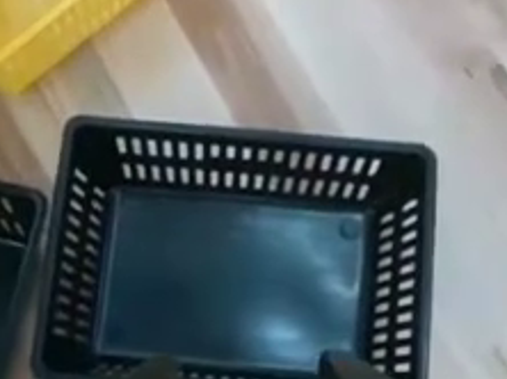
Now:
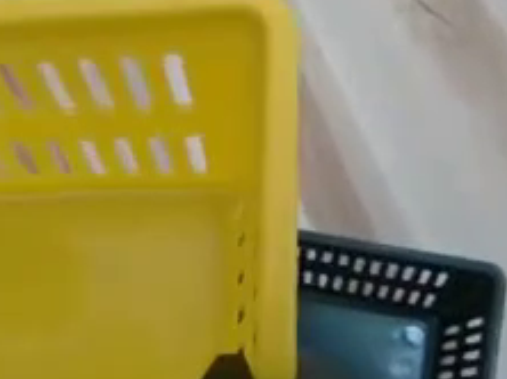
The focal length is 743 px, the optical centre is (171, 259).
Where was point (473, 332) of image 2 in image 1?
[409, 215]
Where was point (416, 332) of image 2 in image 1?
[352, 224]
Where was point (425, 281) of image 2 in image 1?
[359, 170]
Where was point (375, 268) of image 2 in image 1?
[308, 161]
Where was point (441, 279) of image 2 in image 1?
[374, 166]
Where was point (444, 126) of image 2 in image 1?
[359, 21]
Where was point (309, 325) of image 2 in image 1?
[242, 227]
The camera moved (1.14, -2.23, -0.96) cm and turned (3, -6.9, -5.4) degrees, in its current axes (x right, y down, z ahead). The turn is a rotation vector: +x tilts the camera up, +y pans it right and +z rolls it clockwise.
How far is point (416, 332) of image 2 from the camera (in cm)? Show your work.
In image 1: (352, 224)
Lens distortion: small
Without the rotation = (352, 224) rotated by (-3, 6.9, 5.4) degrees = (451, 284)
Parallax in y = 284 - 332 = -48 px
Pixels from centre = 284 - 259 = 25 px
Depth = (focal length * move down - pixels from centre * move ahead) / parallax = (743 * (-2.23) - 25 * (-0.96)) / (-48) = (-1656.89 - (-24)) / (-48) = -1632.89 / (-48) = 34.0 cm
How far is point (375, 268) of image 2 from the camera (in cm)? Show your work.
In image 1: (308, 161)
Lens distortion: small
Without the rotation = (308, 161) rotated by (-3, 6.9, 5.4) degrees = (409, 216)
Parallax in y = 216 - 268 = -52 px
Pixels from centre = 216 - 259 = -43 px
Depth = (focal length * move down - pixels from centre * move ahead) / parallax = (743 * (-2.23) - (-43) * (-0.96)) / (-52) = (-1656.89 - 41.28) / (-52) = -1698.17 / (-52) = 32.7 cm
